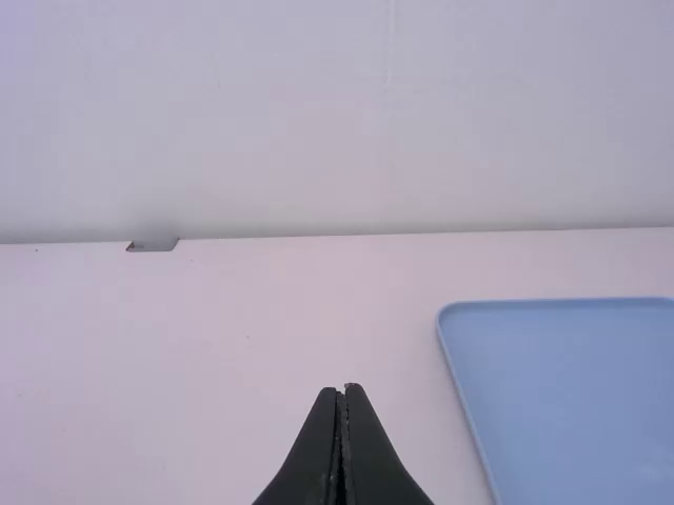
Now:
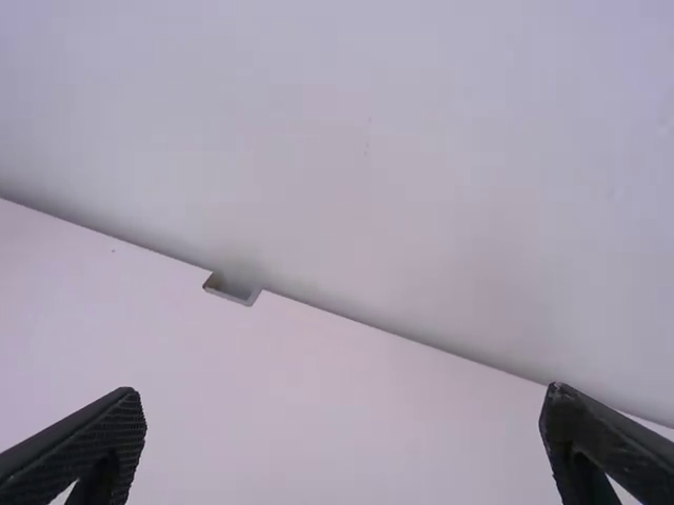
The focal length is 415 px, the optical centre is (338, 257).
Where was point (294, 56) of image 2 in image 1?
[141, 22]
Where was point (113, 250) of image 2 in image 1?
[34, 247]
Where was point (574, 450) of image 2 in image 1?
on the gripper
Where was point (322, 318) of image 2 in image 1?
[234, 240]
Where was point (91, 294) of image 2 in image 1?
[21, 274]
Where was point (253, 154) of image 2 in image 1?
[134, 115]
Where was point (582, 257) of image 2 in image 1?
[394, 110]
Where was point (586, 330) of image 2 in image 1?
[426, 172]
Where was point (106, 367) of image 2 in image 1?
[51, 307]
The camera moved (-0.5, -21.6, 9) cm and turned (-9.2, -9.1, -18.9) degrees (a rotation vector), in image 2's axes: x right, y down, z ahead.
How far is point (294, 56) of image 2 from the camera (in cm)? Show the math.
Match in image 1: (141, 22)
Lens distortion: small
With the camera's turn undone = (141, 22) rotated by (9.2, 9.1, 18.9) degrees = (299, -107)
Disparity in y = -107 - 56 = -163 px
Pixels from centre = -107 - 257 = -364 px
Depth = (focal length * move down - pixels from centre * move ahead) / disparity = (415 * (-21.6) - (-364) * 9) / (-163) = (-8964 - (-3276)) / (-163) = -5688 / (-163) = 34.9 cm
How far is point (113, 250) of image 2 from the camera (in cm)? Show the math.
Match in image 1: (34, 247)
Lens distortion: small
With the camera's turn undone = (34, 247) rotated by (9.2, 9.1, 18.9) degrees = (145, 102)
Disparity in y = 102 - 250 = -148 px
Pixels from centre = 102 - 257 = -155 px
Depth = (focal length * move down - pixels from centre * move ahead) / disparity = (415 * (-21.6) - (-155) * 9) / (-148) = (-8964 - (-1395)) / (-148) = -7569 / (-148) = 51.1 cm
